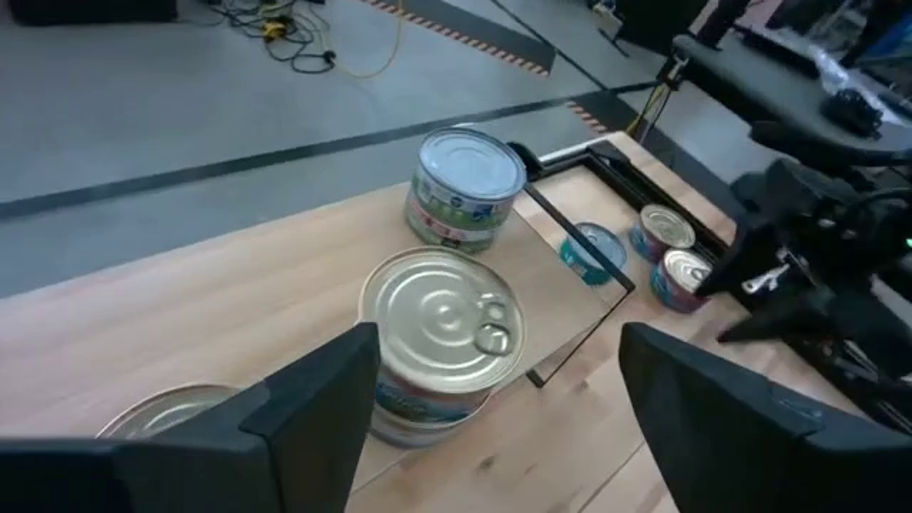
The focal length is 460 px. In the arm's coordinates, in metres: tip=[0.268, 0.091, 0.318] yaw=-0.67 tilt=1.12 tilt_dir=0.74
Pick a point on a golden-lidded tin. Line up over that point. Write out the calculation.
Golden-lidded tin: at (438, 317)
Going straight down, the gripper lands: below the image
Error right in the image ≈ 0.009 m
Error up in the image ≈ 0.076 m
Image right, in the arm's axes = (cos(yaw), sin(yaw)) = (cos(-0.67), sin(-0.67)) = (0.784, -0.621)
Image up, in the arm's axes = (-sin(yaw), cos(yaw)) = (0.621, 0.784)
Move = error right × image right + error up × image up = 0.009 × (0.784, -0.621) + 0.076 × (0.621, 0.784) = (0.054, 0.054) m
Goal = tip + move = (0.268, 0.091) + (0.054, 0.054) = (0.322, 0.145) m
Distance to move = √(0.054² + 0.054²) = 0.076 m
Lined up before moving (within 0.02 m)? 0.076 ≥ 0.02, so no
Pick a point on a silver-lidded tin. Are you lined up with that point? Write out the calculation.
Silver-lidded tin: at (466, 166)
Going straight down, the gripper lands: below the image
Error right in the image ≈ 0.030 m
Error up in the image ≈ 0.231 m
Image right, in the arm's axes = (cos(yaw), sin(yaw)) = (cos(-0.67), sin(-0.67)) = (0.784, -0.621)
Image up, in the arm's axes = (-sin(yaw), cos(yaw)) = (0.621, 0.784)
Move = error right × image right + error up × image up = 0.030 × (0.784, -0.621) + 0.231 × (0.621, 0.784) = (0.167, 0.162) m
Goal = tip + move = (0.268, 0.091) + (0.167, 0.162) = (0.435, 0.253) m
Distance to move = √(0.167² + 0.162²) = 0.233 m
Lined up (within 0.02 m)? 0.233 ≥ 0.02, so no
